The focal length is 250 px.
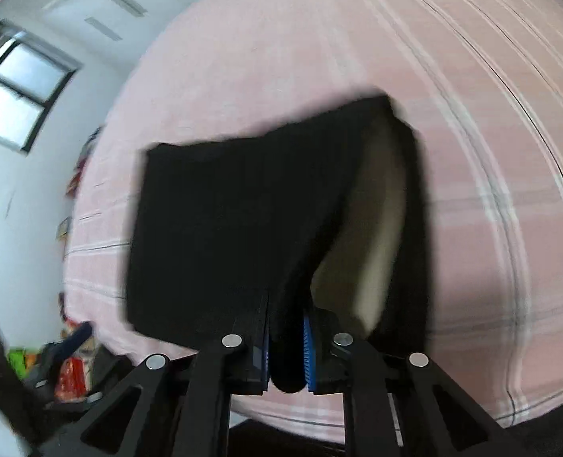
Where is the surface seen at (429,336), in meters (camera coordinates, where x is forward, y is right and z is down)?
(0.114, 0.086, 0.063)

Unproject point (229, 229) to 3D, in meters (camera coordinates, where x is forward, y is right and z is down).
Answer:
(0.200, -0.043, 0.001)

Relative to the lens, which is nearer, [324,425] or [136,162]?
[324,425]

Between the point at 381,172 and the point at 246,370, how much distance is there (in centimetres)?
13.7

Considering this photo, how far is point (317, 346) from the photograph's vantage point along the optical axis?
0.248ft

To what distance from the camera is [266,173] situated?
0.638ft

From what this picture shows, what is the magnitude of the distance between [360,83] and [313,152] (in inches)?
3.18

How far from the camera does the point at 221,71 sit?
1.004 ft

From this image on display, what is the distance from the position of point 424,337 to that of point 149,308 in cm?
26.4

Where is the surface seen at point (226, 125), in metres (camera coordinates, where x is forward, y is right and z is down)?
(0.249, -0.061, -0.113)

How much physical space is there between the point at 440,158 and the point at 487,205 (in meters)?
0.044

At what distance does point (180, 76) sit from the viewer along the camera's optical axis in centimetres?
39.3

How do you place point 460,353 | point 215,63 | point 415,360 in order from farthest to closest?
point 215,63 → point 460,353 → point 415,360

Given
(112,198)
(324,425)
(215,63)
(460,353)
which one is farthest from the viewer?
(112,198)

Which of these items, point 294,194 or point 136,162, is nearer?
point 294,194

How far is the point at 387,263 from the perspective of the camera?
0.441 feet

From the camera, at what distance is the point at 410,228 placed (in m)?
0.134

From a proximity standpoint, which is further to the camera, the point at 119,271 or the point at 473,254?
the point at 119,271

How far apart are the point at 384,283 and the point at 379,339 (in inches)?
1.33

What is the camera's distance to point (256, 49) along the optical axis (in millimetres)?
281

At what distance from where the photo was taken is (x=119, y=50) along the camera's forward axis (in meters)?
1.682

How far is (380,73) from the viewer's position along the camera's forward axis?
0.559ft

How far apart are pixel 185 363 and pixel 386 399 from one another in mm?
63
